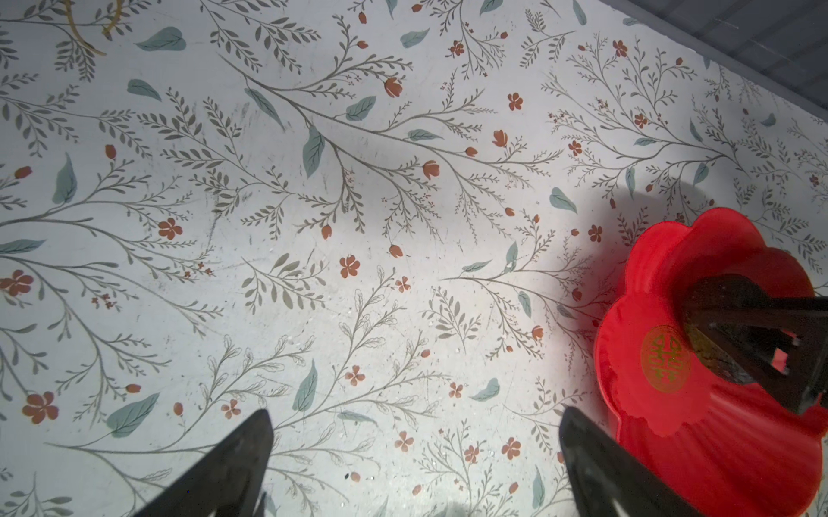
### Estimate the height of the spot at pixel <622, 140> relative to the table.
Approx. 0.0 cm

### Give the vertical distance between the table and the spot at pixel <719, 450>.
Approx. 1.7 cm

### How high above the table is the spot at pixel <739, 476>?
Approx. 3.3 cm

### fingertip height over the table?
Approx. 14.0 cm

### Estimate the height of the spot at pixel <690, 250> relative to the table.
Approx. 2.4 cm

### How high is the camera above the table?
Approx. 23.7 cm

